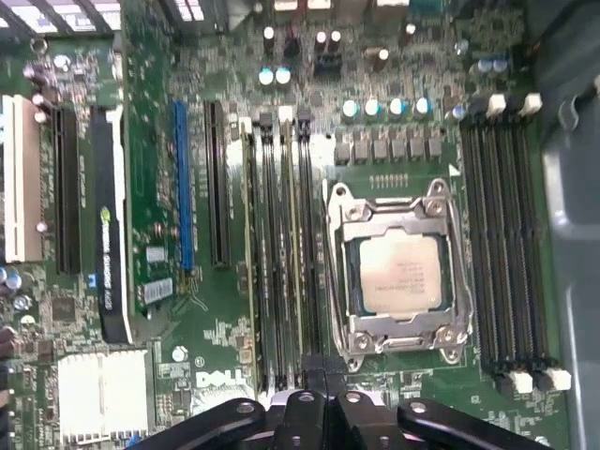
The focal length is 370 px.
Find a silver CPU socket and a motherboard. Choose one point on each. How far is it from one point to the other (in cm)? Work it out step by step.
Silver CPU socket: pixel (398, 288), depth ≈ 19.9 cm
Motherboard: pixel (303, 182), depth ≈ 20.6 cm
Offset in the image plane ≈ 7.7 cm
Depth offset = 20.6 − 19.9 = 0.7 cm
Total distance = √(offset in the image plane² + depth offset²) = √(7.7² + 0.7²) = 7.7 cm
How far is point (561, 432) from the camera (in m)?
0.204
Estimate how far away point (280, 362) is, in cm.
20.0
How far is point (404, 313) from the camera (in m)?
0.199
